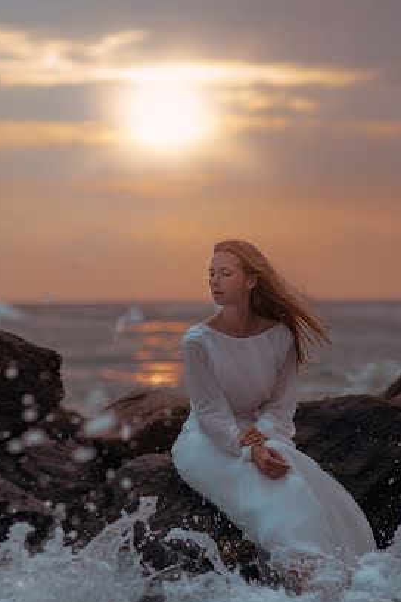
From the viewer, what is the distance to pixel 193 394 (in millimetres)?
7645

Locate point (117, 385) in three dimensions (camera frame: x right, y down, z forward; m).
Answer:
(-1.70, 1.73, 27.08)

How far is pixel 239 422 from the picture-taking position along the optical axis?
779 cm

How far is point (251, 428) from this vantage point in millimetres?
7526

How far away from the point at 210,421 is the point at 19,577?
1374 mm

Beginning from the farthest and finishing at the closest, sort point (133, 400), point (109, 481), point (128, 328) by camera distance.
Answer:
point (128, 328)
point (133, 400)
point (109, 481)

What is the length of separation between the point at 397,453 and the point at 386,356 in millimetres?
31293

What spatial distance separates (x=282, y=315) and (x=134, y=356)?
27884 mm

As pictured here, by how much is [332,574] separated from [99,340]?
35771 millimetres

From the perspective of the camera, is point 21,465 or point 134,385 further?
point 134,385

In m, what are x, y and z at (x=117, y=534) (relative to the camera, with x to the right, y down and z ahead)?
(-0.49, 1.37, 7.80)

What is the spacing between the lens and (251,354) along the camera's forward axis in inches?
306

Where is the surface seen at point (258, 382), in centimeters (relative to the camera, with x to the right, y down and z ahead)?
(34, 48, 778)

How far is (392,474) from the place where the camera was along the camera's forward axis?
9245mm

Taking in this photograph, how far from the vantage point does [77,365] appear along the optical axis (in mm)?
32529

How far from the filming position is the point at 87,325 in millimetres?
51815

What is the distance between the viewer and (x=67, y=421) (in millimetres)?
10520

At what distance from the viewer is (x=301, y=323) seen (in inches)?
316

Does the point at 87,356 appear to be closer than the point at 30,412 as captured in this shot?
No

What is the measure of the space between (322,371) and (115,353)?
887 centimetres

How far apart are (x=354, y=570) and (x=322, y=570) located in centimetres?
19

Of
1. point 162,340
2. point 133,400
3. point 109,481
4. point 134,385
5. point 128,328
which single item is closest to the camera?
point 109,481

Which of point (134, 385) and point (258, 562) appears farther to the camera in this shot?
point (134, 385)
